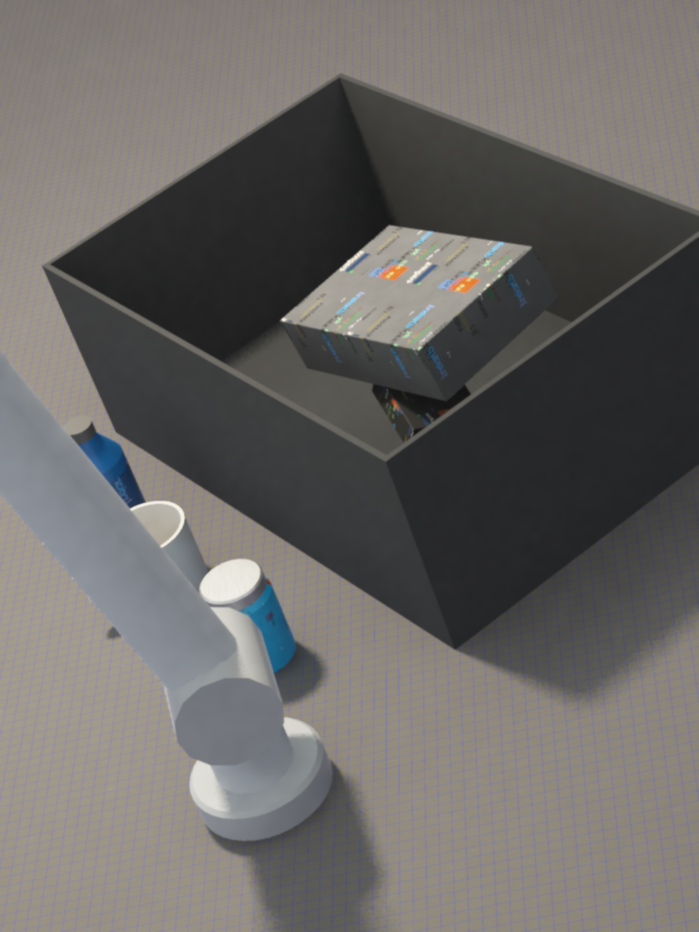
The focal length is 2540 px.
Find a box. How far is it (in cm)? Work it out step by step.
Position in the image: (420, 310)
Opposite edges: (344, 376), (499, 242)
Apparent size = √((499 − 344)² + (376 − 242)²) = 205 px
True size ≈ 19.6 cm
Distance from the camera = focal length × true size / apparent size = 2540 × 19.6 / 205 = 242.8 cm
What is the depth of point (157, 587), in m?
2.030
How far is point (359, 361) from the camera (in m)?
2.375
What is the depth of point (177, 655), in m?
2.062
